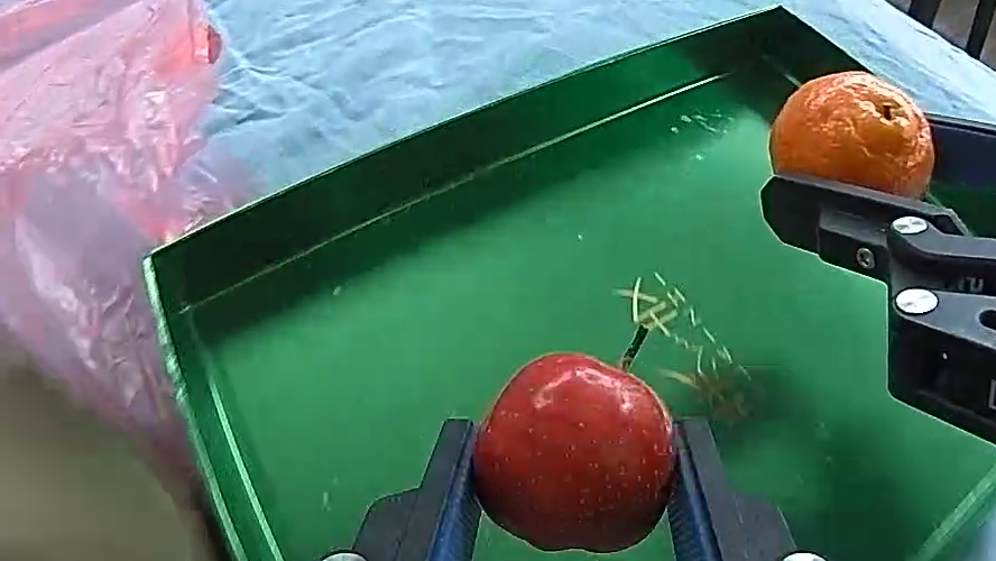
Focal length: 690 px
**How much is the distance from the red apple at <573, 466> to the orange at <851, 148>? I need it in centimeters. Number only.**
10.5

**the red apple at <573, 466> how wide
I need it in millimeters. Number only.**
31

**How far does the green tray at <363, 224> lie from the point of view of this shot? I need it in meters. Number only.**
0.256

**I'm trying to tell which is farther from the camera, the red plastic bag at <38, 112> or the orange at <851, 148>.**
red plastic bag

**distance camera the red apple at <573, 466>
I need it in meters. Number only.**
0.097

